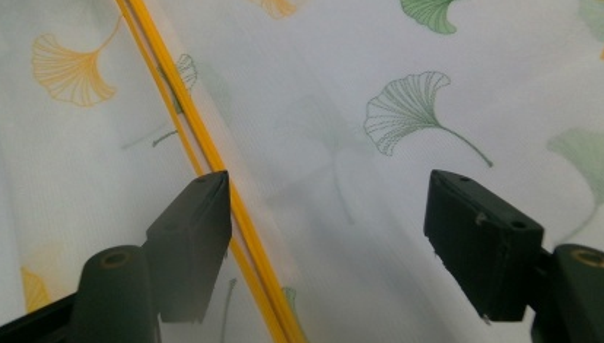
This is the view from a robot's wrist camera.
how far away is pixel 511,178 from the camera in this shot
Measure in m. approx. 0.140 metres
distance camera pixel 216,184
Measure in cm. approx. 8.9 centimetres
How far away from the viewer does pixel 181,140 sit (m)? approx. 0.153 metres
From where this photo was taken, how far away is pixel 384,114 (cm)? approx. 15.5 centimetres
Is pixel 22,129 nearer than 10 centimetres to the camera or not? no
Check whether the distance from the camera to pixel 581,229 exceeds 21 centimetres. no
